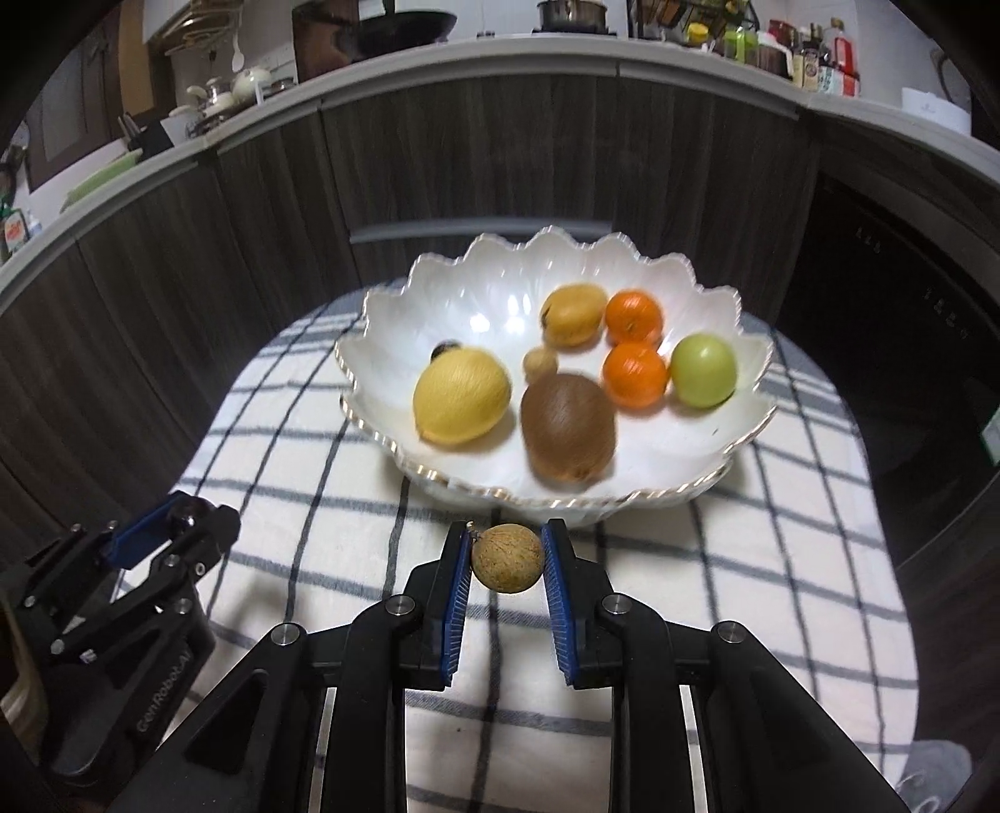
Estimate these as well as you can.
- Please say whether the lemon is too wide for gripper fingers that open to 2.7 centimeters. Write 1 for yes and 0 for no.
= 1
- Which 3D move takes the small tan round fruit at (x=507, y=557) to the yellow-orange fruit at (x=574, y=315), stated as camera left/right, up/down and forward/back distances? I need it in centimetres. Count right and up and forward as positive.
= +5.1, +12.3, +17.5
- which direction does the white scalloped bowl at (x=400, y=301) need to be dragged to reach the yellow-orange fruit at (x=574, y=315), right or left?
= right
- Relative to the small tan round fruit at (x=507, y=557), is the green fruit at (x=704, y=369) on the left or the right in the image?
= right
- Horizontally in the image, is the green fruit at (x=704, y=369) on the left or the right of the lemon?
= right
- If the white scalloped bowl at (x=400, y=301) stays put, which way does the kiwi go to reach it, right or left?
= left
